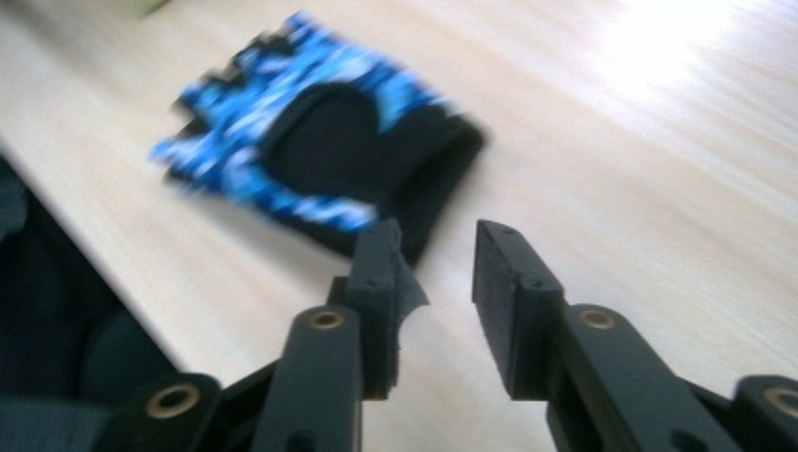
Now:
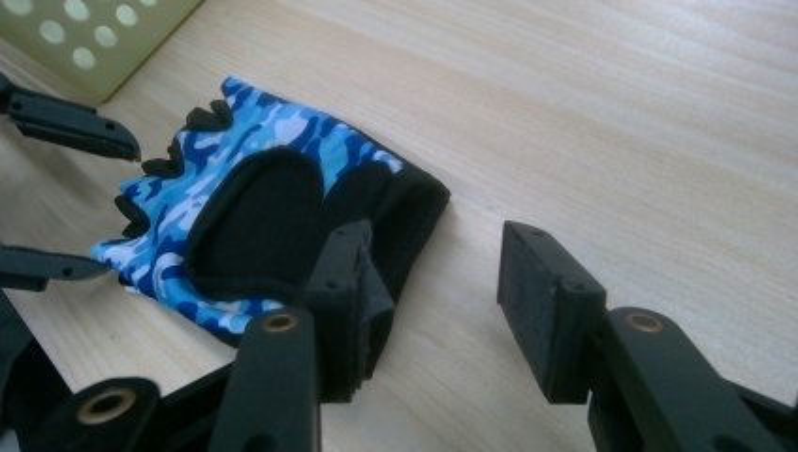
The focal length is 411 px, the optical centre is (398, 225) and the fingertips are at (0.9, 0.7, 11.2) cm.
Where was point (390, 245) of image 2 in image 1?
[428, 182]
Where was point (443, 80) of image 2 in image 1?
[480, 57]
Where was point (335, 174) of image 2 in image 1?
[389, 115]
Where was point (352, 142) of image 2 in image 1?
[408, 90]
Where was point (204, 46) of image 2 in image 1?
out of view
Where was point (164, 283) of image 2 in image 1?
[238, 175]
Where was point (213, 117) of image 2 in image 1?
[284, 45]
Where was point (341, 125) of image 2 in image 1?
[400, 73]
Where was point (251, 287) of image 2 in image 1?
[324, 186]
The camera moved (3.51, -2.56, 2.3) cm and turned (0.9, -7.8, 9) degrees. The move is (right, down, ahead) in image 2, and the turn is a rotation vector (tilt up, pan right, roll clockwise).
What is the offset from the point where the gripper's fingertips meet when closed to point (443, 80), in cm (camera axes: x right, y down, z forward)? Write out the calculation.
Same point in image 1: (480, 57)
Lens distortion: small
With the camera's turn undone = (480, 57) rotated by (-0.9, 7.8, -9) degrees = (511, 44)
Disparity in x = 511 - 443 = 68 px
Pixels from centre = 511 - 398 = 113 px
Depth = (focal length · move right - pixels from centre · move ahead) / disparity = (411 · 3.51 - 113 · 2.3) / 68 = (1442.61 - 259.9) / 68 = 1182.71 / 68 = 17.4 cm
Right of the camera = (x - centre x) · depth / focal length = (443 - 398) · 17.4 / 411 = 1.9 cm
Down from the camera = (y - centre y) · depth / focal length = (80 - 225) · 17.4 / 411 = -6.1 cm
Offset = (right, down, depth) - fingertips = (1.9, -6.1, 17.4) - (0.9, 0.7, 11.2) = (1.0, -6.8, 6.2) cm
Is that point where the fingertips would close? no
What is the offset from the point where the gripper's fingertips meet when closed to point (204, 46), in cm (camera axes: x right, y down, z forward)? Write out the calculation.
Same point in image 1: out of view, so can't triangulate
Estimated depth ≈ 22.1 cm
Right of the camera ≈ -10.5 cm
Down from the camera ≈ -9.8 cm
Offset = (right, down, depth) - fingertips = (-10.5, -9.8, 22.1) - (0.9, 0.7, 11.2) = (-11.4, -10.5, 10.9) cm
Is that point where the fingertips would close? no
